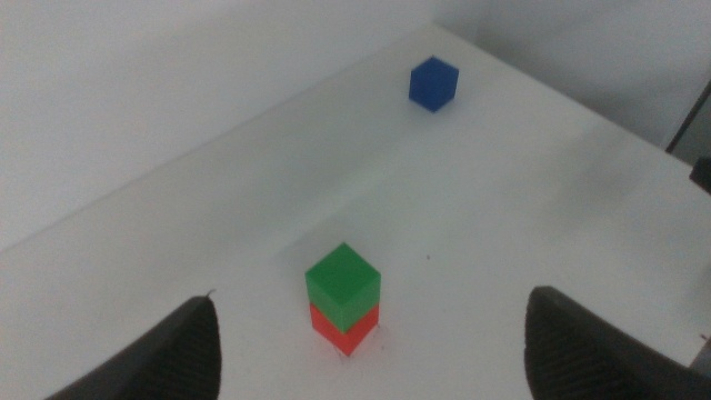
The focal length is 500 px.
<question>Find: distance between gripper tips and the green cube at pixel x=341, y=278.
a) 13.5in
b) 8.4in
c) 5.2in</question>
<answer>a)</answer>
